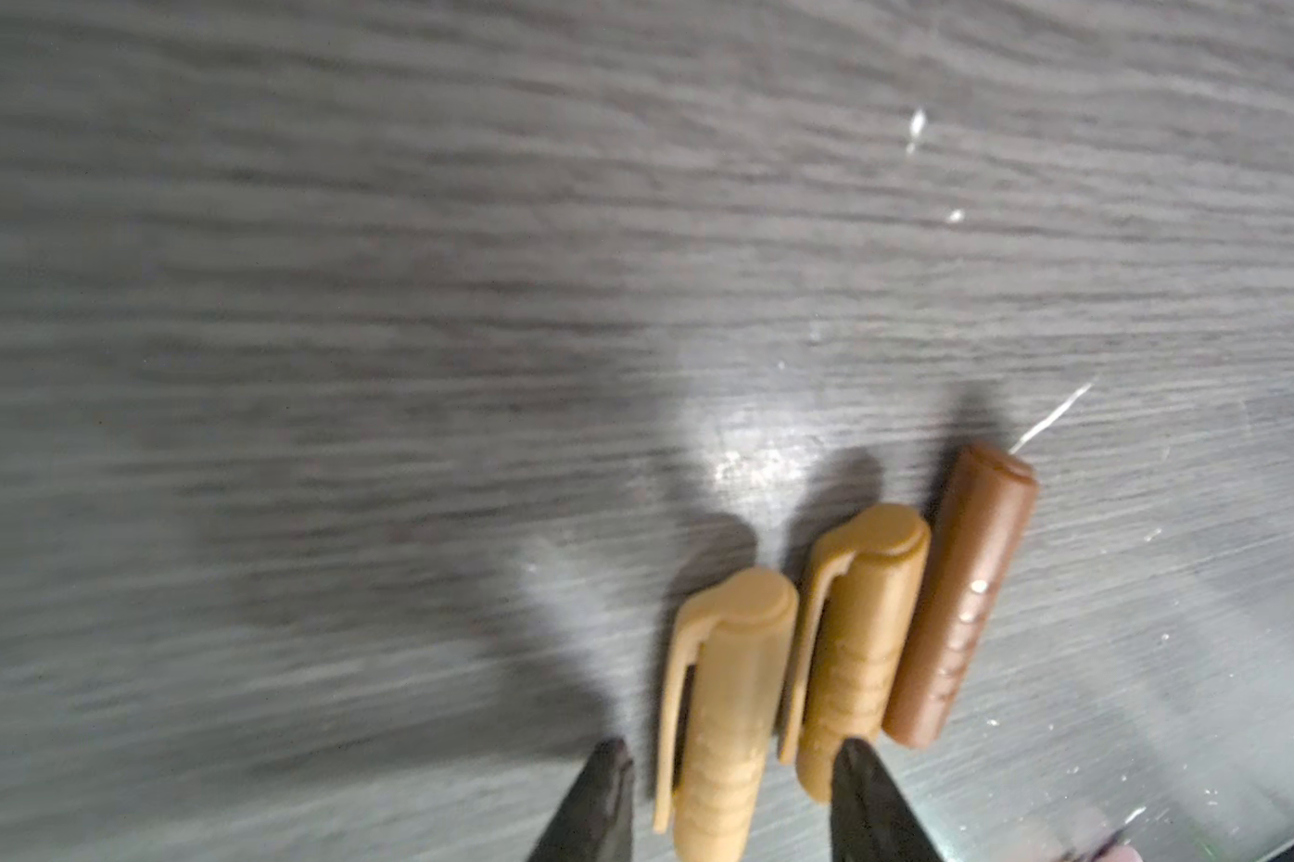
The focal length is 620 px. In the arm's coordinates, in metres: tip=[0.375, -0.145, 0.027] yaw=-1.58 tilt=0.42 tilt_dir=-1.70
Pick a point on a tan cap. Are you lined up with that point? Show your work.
Tan cap: at (726, 721)
Spot straight below the gripper: (721, 780)
Error right in the picture ≈ 0.001 m
Error up in the picture ≈ 0.012 m
Picture right, in the arm's axes = (cos(yaw), sin(yaw)) = (cos(-1.58), sin(-1.58)) = (-0.009, -1.000)
Picture up, in the arm's axes = (-sin(yaw), cos(yaw)) = (1.000, -0.009)
Move = error right × picture right + error up × picture up = 0.001 × (-0.009, -1.000) + 0.012 × (1.000, -0.009) = (0.012, -0.001) m
Goal = tip + move = (0.375, -0.145) + (0.012, -0.001) = (0.387, -0.146) m
Distance to move = √(0.012² + (-0.001)²) = 0.012 m
Lined up (within 0.02 m)? 0.012 < 0.02, so yes
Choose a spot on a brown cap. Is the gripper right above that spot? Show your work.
Brown cap: at (962, 596)
Spot straight below the gripper: (721, 780)
Error right in the picture ≈ 0.042 m
Error up in the picture ≈ 0.020 m
Picture right, in the arm's axes = (cos(yaw), sin(yaw)) = (cos(-1.58), sin(-1.58)) = (-0.009, -1.000)
Picture up, in the arm's axes = (-sin(yaw), cos(yaw)) = (1.000, -0.009)
Move = error right × picture right + error up × picture up = 0.042 × (-0.009, -1.000) + 0.020 × (1.000, -0.009) = (0.020, -0.042) m
Goal = tip + move = (0.375, -0.145) + (0.020, -0.042) = (0.395, -0.187) m
Distance to move = √(0.020² + (-0.042)²) = 0.047 m
Lined up (within 0.02 m)? 0.047 ≥ 0.02, so no
